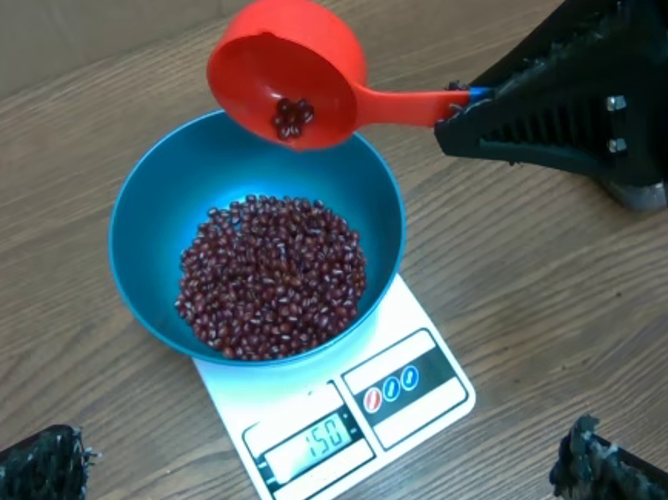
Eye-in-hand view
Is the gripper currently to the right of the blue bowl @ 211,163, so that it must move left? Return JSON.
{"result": true}

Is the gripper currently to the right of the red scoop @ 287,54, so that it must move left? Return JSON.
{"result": true}

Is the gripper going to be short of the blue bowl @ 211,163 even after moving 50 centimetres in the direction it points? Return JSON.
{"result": false}

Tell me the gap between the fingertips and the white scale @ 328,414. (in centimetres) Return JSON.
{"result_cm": 23.2}

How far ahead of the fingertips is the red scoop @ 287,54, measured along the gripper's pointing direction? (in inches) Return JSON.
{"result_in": 5.2}

